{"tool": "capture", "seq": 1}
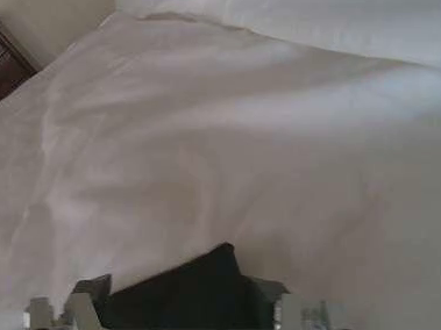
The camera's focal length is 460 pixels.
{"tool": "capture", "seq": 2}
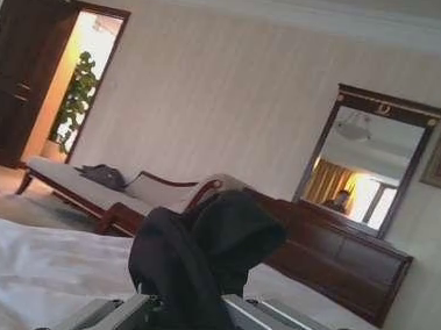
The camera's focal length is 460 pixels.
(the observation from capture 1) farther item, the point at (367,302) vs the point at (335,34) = The point at (335,34)
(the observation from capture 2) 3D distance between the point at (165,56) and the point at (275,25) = 1.08 metres
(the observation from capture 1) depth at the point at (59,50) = 3.15 metres
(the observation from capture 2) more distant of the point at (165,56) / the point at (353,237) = The point at (165,56)
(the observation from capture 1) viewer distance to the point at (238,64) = 0.43 metres
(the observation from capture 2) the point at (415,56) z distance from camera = 3.61 metres
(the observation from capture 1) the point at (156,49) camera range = 0.61 metres
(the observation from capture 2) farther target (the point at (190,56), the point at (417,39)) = The point at (190,56)
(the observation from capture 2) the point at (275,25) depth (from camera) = 4.11 metres
